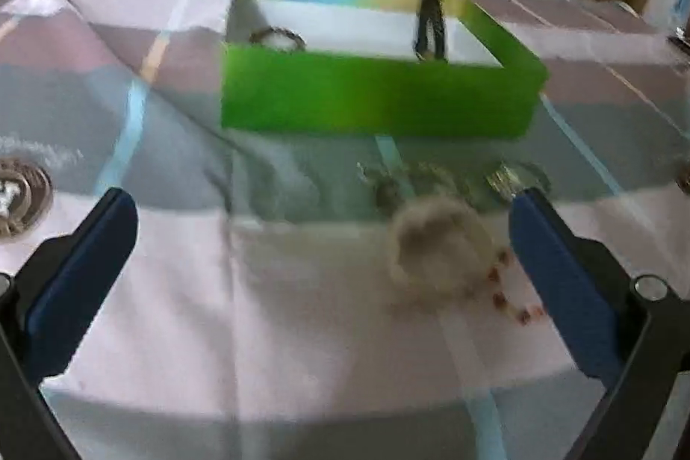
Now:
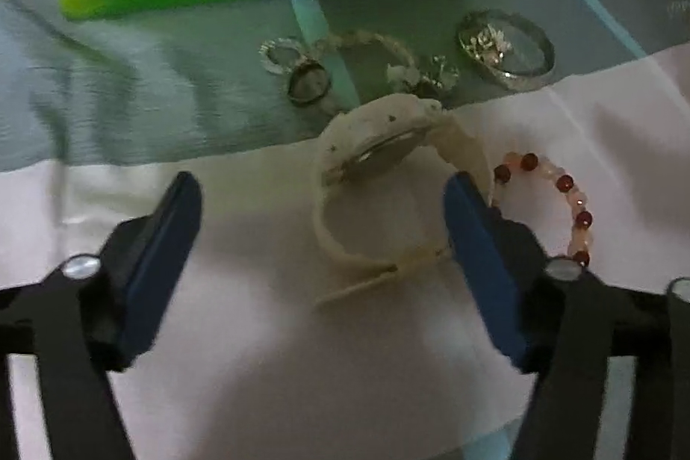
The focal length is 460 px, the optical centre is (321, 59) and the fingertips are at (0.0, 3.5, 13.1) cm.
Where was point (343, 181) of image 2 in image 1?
[410, 241]
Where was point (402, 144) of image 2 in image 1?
[445, 225]
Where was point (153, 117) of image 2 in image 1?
[287, 196]
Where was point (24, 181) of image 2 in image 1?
[202, 221]
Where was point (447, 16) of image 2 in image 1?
[479, 159]
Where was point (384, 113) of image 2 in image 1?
[435, 203]
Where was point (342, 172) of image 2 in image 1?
[410, 236]
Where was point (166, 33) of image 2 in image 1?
[293, 147]
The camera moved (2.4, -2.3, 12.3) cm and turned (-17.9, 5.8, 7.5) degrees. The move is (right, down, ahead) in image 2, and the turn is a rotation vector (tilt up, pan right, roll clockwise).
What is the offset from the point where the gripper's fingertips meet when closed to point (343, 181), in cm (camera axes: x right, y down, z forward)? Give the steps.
Same point in image 1: (410, 241)
Lens distortion: too large to triangulate
Depth by eye ≈ 16.9 cm
Right of the camera = (x − centre x) × depth / focal length = (343 − 321) × 16.9 / 460 = 0.8 cm
Down from the camera = (y − centre y) × depth / focal length = (181 − 59) × 16.9 / 460 = 4.5 cm
From the fingertips = (right, down, depth) − fingertips = (0.8, 4.5, 16.9) − (0.0, 3.5, 13.1) = (0.8, 1.0, 3.8) cm
Between the fingers? no
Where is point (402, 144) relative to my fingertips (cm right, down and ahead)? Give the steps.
Same point in image 1: (445, 225)
Lens distortion: too large to triangulate
Depth by eye ≈ 15.6 cm
Right of the camera = (x − centre x) × depth / focal length = (402 − 321) × 15.6 / 460 = 2.7 cm
Down from the camera = (y − centre y) × depth / focal length = (144 − 59) × 15.6 / 460 = 2.9 cm
From the fingertips = (right, down, depth) − fingertips = (2.7, 2.9, 15.6) − (0.0, 3.5, 13.1) = (2.7, -0.6, 2.5) cm
Between the fingers? no
